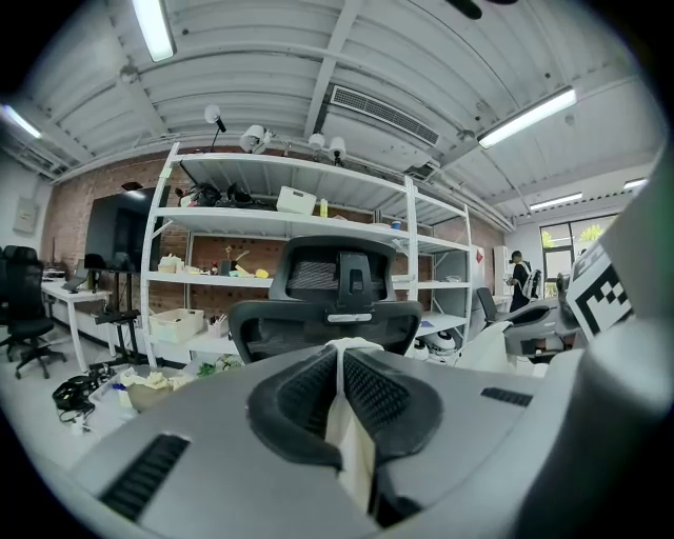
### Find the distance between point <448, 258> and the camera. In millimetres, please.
1857 millimetres

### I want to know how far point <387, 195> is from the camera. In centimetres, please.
140 centimetres

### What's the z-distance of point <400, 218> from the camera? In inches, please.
77 inches

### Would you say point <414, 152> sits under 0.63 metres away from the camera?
no

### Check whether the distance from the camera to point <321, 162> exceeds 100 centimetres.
yes

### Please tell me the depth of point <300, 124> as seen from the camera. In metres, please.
1.50 metres

